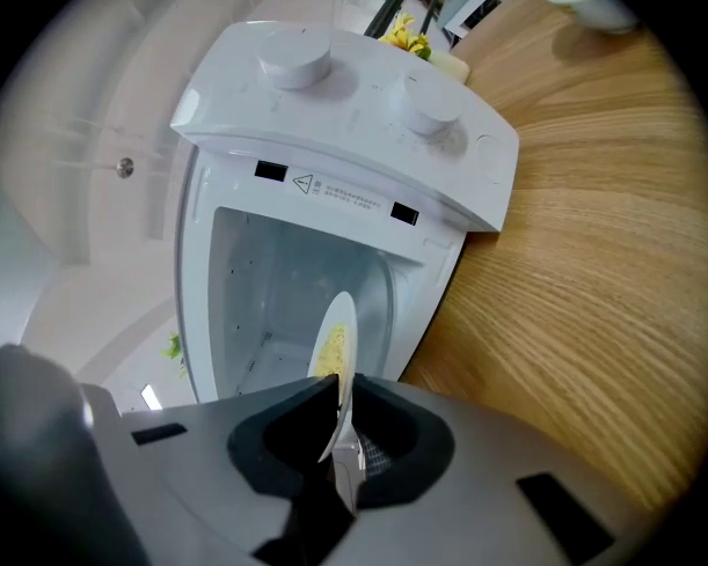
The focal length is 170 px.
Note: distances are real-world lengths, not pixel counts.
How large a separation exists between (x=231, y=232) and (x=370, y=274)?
18.5 centimetres

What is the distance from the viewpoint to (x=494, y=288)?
123 millimetres

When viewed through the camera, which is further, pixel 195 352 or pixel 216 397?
pixel 216 397

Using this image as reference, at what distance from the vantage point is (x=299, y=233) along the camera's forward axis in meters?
0.359

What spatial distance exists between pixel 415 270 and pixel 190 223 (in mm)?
195

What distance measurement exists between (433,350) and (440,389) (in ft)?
0.137

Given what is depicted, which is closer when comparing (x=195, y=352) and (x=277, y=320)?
(x=195, y=352)

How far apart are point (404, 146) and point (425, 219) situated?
6.0 cm

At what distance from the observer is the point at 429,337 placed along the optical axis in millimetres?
185

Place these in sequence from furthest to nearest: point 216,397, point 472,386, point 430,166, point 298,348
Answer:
point 298,348 → point 216,397 → point 472,386 → point 430,166

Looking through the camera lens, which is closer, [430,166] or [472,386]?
[430,166]

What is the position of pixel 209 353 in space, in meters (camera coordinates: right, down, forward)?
(-0.143, 0.069, 0.134)

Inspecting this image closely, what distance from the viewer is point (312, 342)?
1.411 feet

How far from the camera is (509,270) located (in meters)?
0.113

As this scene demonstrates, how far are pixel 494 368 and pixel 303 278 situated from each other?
375 mm

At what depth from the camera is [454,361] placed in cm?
14.1

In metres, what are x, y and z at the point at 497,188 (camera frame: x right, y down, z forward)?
(0.107, -0.071, 0.101)

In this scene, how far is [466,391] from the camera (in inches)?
4.65

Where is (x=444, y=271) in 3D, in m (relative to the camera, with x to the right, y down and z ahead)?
(0.082, -0.011, 0.148)

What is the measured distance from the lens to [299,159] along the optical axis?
0.313 ft

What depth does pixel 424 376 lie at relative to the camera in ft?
0.558

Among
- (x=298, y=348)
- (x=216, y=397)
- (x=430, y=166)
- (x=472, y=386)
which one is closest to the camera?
(x=430, y=166)

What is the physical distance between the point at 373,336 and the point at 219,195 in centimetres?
20.5
